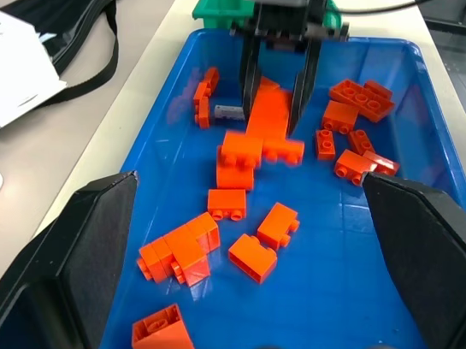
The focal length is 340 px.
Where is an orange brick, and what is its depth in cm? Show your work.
Pixel: (280, 221)
Endpoints: (268, 244), (290, 208)
Apparent size = √((290 − 268)² + (244 − 208)²) = 42 px
Physical size ≈ 3.2 cm
Distance = focal length × physical size ÷ apparent size = 340 × 3.2 ÷ 42 = 25.9 cm
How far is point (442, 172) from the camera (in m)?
0.226
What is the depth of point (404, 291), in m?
0.081
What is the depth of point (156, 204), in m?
0.275
